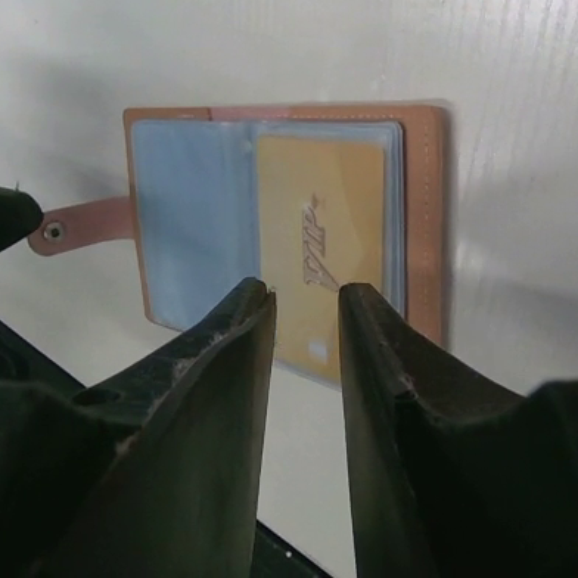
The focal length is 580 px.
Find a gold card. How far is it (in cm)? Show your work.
Position in the image: (320, 186)
Edge pixels: (320, 140), (320, 376)
Apparent size = 376 - 140 = 236 px
Real size ≈ 8.8 cm
Distance = focal length × real size / apparent size = 580 × 8.8 / 236 = 21.6 cm
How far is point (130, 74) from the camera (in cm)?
25.8
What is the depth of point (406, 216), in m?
0.183
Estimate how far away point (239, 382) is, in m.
0.097
